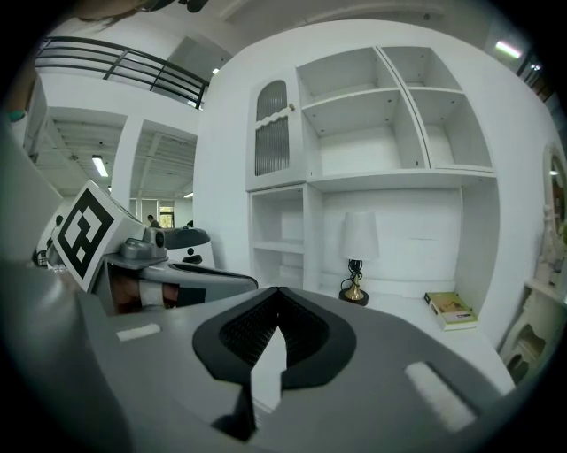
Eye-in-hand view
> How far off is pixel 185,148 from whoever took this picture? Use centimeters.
Roughly 198.3 centimeters
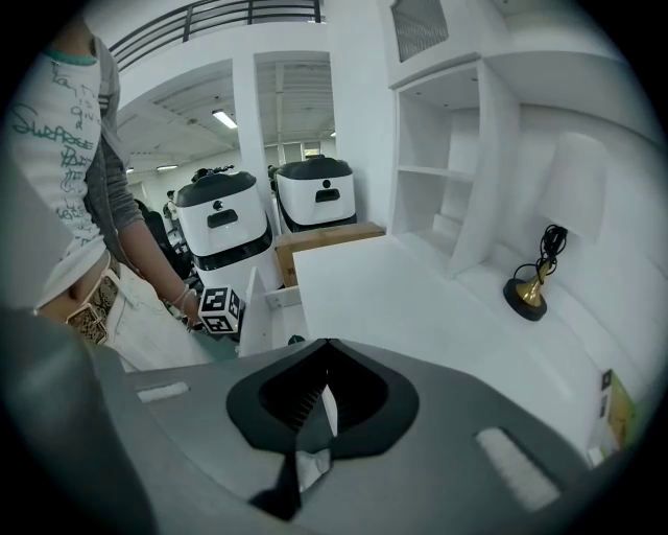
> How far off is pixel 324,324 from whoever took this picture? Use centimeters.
Roughly 28.4 centimeters
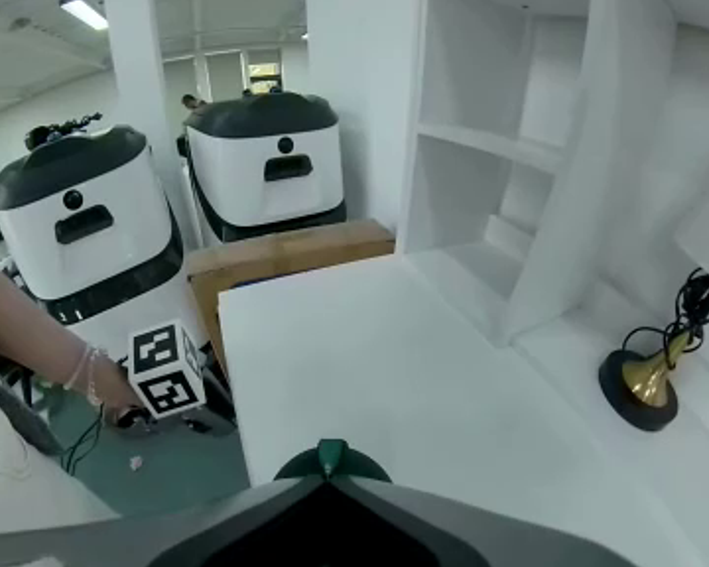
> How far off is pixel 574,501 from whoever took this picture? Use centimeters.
Roughly 22.2 centimeters
